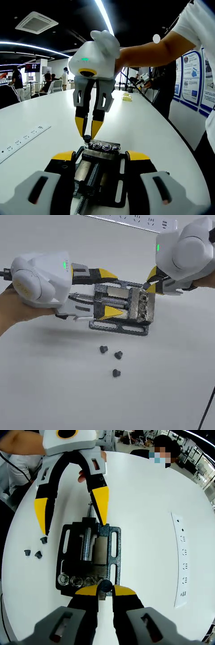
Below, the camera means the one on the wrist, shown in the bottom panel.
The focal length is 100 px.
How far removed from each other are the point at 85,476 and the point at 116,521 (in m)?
0.138

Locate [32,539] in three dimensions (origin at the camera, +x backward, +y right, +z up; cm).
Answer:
(-19.9, -20.3, -0.4)

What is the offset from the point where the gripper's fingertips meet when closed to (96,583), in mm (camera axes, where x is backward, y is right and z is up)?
(-12, -19, -7)

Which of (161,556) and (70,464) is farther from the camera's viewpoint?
(70,464)

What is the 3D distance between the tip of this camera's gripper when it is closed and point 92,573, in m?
0.035

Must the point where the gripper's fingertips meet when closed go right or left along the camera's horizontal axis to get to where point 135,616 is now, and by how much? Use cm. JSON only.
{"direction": "right", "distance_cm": 1.8}

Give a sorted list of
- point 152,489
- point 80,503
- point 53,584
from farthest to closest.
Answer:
point 152,489 → point 80,503 → point 53,584

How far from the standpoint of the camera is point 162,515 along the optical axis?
0.815 ft

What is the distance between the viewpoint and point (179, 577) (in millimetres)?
189

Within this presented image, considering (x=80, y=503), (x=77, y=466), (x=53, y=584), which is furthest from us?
(x=77, y=466)

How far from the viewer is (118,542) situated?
0.675 ft

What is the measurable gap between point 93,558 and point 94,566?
2.4 centimetres

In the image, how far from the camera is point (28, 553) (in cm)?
17.8

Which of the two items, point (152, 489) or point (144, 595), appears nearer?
point (144, 595)

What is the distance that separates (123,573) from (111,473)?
1.097 ft

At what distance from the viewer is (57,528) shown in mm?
214

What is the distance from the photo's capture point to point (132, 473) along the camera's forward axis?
0.310 metres

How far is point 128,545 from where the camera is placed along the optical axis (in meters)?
0.211

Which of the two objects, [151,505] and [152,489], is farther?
[152,489]

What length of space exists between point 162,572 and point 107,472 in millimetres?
373

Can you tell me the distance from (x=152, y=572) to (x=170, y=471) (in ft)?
1.980

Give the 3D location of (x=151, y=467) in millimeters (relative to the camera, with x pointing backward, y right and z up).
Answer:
(-354, 231, 365)

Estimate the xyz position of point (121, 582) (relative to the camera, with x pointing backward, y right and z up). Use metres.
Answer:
(-0.183, 0.030, -0.095)

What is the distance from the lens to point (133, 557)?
0.665ft

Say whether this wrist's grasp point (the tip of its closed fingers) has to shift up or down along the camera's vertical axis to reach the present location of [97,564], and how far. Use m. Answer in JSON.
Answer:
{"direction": "up", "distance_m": 0.021}

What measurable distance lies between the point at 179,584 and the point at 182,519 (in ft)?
0.708

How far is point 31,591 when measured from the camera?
15.3 centimetres
